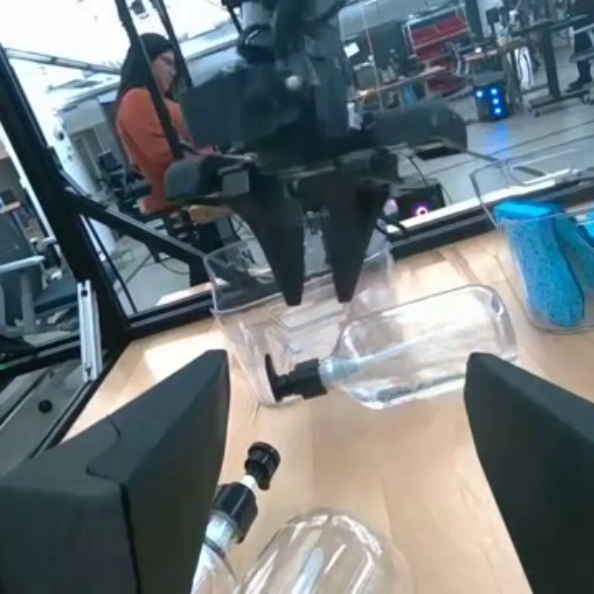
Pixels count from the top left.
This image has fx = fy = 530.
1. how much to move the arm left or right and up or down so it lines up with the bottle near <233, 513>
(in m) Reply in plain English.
To line the gripper up with the bottle near <233, 513>, it should move 0.048 meters left and 0.175 meters down.
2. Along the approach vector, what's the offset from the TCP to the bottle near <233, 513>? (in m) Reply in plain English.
Along the tool axis, the bottle near <233, 513> sits beyond the tool tip by 0.152 meters.
